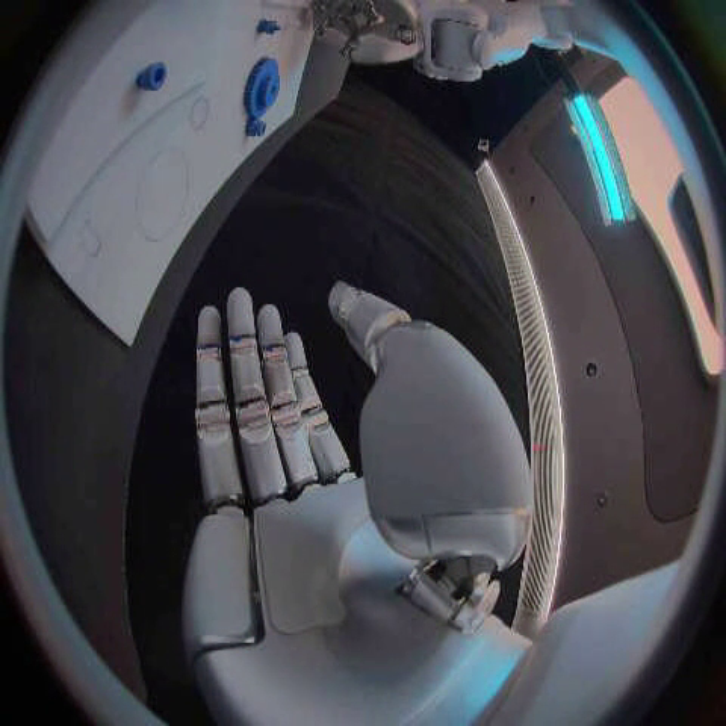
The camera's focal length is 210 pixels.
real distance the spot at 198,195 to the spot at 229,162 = 6 cm
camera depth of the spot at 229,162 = 17 cm
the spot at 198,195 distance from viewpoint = 14 cm
